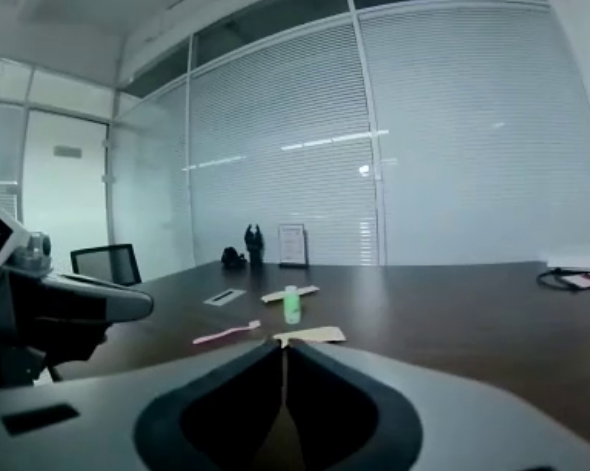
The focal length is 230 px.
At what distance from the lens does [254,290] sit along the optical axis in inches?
35.66

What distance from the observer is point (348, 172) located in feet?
4.004

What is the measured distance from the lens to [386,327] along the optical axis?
1.789ft

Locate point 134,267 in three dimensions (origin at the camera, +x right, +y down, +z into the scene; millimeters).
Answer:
(-1209, 253, 1521)

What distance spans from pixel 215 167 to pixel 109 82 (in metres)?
2.134

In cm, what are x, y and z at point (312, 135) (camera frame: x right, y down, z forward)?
(10.6, -57.6, 127.1)

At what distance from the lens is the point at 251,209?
1.469 meters

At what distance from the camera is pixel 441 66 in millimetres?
955

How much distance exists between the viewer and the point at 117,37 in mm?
1861

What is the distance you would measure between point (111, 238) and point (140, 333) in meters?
2.400

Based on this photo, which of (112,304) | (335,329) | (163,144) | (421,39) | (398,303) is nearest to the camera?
(112,304)

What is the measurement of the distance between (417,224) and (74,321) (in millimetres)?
1265

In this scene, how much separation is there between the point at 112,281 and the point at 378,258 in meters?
1.761

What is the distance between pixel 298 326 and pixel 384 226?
793 mm

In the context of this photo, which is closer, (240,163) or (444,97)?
(444,97)

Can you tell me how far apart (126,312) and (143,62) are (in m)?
2.914

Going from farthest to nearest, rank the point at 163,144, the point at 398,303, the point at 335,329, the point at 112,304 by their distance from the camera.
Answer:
1. the point at 163,144
2. the point at 398,303
3. the point at 335,329
4. the point at 112,304

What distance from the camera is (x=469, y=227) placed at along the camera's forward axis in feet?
3.308

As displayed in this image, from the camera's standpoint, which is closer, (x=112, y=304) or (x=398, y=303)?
(x=112, y=304)

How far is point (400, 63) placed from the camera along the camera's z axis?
103.6 cm

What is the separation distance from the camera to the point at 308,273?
112.5 cm

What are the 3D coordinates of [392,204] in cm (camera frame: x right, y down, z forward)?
(50.5, -15.7, 114.9)
